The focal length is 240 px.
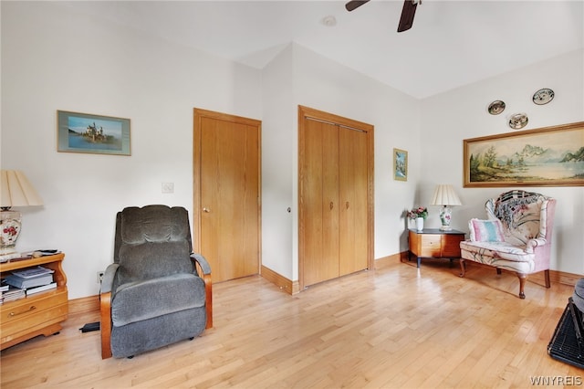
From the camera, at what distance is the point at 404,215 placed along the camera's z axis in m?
4.06

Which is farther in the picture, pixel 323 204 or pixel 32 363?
pixel 323 204

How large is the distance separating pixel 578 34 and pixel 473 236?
2469 millimetres

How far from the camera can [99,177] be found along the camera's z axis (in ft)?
7.57

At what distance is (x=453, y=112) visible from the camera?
12.9 feet

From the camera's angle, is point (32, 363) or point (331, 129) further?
point (331, 129)

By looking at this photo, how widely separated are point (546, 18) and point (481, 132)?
155cm

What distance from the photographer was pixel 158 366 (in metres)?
1.56

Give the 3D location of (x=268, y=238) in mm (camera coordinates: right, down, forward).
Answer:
(-308, 585, 3158)

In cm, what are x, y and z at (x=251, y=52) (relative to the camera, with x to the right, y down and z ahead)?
(-49, -173, 291)

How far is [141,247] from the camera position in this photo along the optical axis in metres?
2.07

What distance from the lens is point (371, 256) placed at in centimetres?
352

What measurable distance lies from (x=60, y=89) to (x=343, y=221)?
3.26 metres

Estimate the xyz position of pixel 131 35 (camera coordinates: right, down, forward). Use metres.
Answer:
(-1.65, -1.65, 2.47)

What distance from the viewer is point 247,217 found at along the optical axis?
3.23 metres

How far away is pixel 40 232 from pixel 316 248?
8.70 feet

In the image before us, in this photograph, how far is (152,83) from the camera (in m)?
2.57

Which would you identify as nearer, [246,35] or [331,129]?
[246,35]

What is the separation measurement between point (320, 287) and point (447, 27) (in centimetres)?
315

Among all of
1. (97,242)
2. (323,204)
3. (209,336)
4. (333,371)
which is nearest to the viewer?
(333,371)

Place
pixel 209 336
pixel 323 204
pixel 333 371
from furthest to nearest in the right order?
pixel 323 204, pixel 209 336, pixel 333 371

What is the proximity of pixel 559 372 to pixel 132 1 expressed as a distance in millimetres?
4262

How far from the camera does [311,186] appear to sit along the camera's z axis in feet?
9.49
